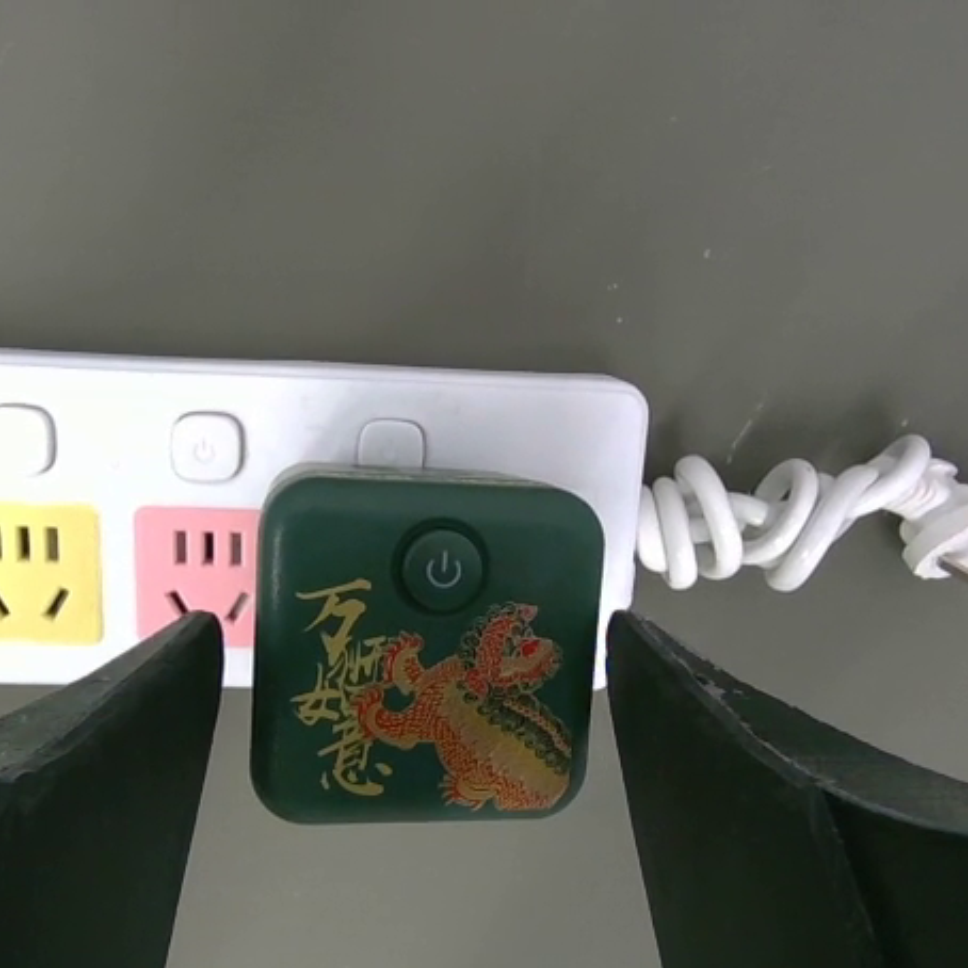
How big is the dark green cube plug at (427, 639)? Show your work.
Real size ≈ 6.1 cm
Edge pixels: (421, 819), (433, 472)
Size in the image = √((433 - 421)² + (819 - 472)²) = 347 px
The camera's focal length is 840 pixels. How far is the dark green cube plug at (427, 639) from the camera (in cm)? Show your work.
Distance from the camera = focal length · real size / size in the image = 840 · 6.1 / 347 = 14.8 cm
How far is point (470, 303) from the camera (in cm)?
21.6
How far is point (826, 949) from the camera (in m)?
0.069
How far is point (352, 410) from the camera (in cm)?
19.4
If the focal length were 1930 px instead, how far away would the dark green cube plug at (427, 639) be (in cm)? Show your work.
Distance from the camera = focal length · real size / size in the image = 1930 · 6.1 / 347 = 33.9 cm
